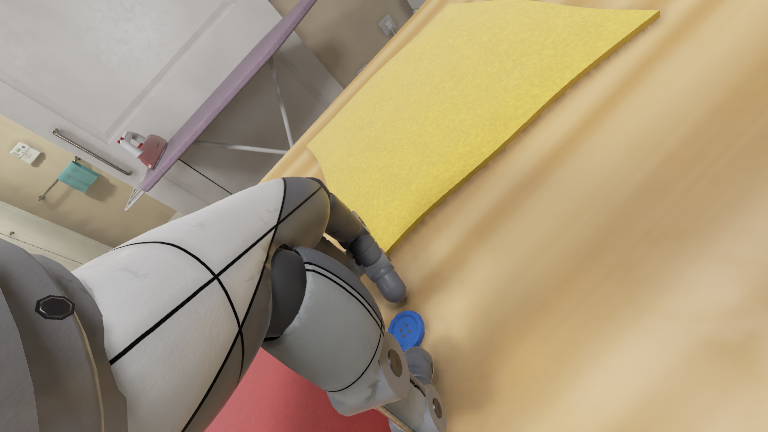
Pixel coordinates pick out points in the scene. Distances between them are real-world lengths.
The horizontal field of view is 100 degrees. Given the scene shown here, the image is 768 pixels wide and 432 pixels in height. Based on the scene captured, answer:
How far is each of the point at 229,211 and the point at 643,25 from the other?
25.2 cm

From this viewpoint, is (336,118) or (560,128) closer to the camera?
(560,128)

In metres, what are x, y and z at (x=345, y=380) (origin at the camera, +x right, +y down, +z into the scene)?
(-0.011, 0.048, 0.095)

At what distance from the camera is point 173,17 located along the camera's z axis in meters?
1.417

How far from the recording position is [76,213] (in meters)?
3.427

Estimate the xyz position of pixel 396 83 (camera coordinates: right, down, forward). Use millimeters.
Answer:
(14, -144, 350)

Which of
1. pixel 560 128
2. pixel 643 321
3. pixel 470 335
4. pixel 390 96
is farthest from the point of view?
pixel 390 96

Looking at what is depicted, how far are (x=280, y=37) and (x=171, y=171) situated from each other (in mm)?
939

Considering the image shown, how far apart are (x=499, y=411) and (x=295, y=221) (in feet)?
0.378

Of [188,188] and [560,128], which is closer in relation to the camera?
[560,128]

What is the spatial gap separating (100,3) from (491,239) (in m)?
1.859

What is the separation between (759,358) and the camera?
101mm

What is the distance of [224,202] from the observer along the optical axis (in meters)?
0.092

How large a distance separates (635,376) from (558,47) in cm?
20.9

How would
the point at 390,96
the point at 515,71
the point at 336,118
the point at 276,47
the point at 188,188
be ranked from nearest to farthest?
the point at 515,71 → the point at 390,96 → the point at 336,118 → the point at 276,47 → the point at 188,188

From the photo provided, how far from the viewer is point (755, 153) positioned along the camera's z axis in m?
0.130

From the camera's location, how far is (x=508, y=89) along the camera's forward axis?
233 mm

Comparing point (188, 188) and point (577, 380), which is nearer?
point (577, 380)

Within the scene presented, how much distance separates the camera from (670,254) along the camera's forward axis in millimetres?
129

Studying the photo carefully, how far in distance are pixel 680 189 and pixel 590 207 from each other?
0.110ft

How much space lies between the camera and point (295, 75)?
5.712 ft

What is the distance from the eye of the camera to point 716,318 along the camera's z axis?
0.111 m

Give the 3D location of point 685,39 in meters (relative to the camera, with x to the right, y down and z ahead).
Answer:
(0.165, -0.096, 0.176)
